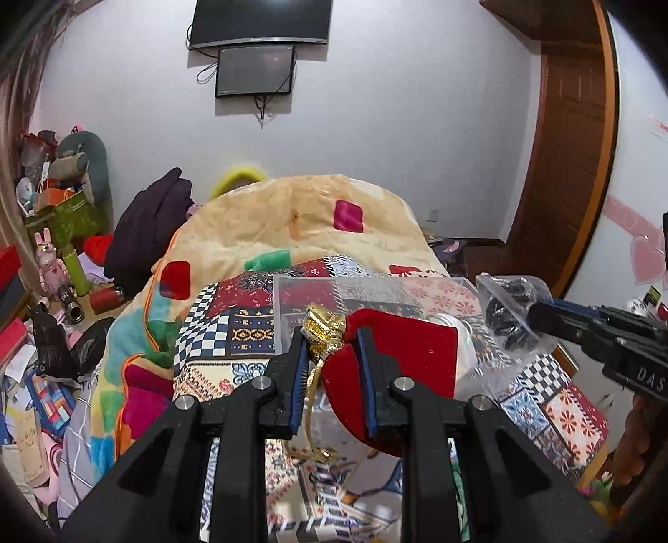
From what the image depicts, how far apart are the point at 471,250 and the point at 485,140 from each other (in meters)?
0.910

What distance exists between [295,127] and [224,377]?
1360 millimetres

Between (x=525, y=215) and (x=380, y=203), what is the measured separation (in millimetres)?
1768

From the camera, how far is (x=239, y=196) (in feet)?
2.207

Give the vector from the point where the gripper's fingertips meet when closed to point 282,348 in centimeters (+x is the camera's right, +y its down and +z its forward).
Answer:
(-4.0, 2.5, 5.5)

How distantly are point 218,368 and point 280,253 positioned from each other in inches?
12.19

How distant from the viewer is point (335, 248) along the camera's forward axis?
0.572 meters

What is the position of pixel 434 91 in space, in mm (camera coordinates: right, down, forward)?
(626, -1121, 1237)

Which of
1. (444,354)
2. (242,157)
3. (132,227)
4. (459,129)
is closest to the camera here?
(444,354)

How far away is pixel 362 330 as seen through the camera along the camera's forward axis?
0.113 m

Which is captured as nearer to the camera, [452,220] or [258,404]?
[258,404]

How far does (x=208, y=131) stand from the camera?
44.88 inches

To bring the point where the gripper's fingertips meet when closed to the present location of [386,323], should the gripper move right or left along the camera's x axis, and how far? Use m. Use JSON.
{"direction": "right", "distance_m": 0.028}

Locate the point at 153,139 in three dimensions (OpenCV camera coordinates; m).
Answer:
(-1.037, -0.747, 1.054)

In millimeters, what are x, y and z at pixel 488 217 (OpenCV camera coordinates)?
(1316, -448, 1882)

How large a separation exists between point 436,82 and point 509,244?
1.514m

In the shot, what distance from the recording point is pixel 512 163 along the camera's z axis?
162.5 centimetres

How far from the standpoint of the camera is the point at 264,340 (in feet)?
0.939

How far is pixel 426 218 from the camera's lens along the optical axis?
1.763m

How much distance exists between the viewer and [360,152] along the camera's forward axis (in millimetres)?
1408

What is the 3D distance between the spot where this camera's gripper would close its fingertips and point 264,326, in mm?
210

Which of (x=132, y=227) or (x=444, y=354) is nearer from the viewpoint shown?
(x=444, y=354)

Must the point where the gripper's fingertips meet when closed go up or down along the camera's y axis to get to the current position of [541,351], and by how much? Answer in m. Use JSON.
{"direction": "down", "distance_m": 0.020}

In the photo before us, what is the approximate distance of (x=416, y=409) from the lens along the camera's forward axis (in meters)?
0.065

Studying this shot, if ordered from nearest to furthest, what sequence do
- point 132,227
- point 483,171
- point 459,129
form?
1. point 132,227
2. point 459,129
3. point 483,171

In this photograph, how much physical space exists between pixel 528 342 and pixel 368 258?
1.508 ft

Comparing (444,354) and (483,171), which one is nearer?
(444,354)
